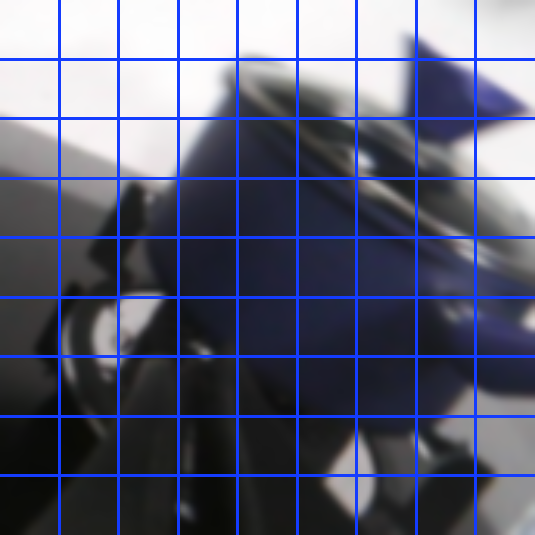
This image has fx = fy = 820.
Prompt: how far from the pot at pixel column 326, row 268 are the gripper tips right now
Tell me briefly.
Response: approx 182 millimeters

